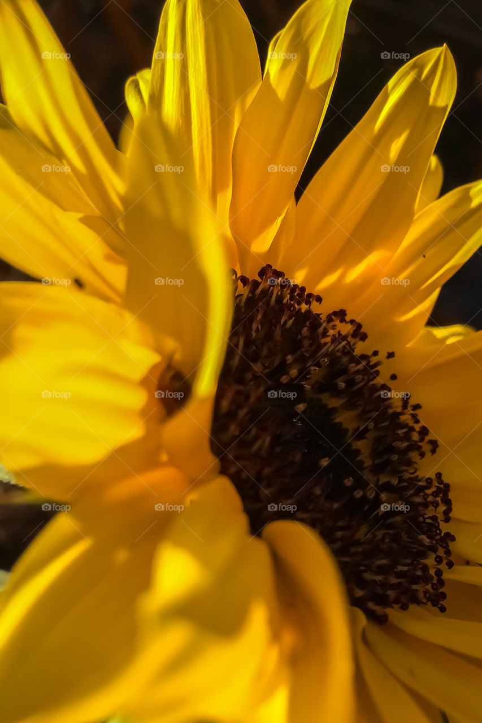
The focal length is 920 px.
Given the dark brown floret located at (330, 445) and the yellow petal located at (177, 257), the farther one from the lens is the dark brown floret.
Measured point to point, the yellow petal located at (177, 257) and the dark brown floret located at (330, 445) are 0.055 m apart.
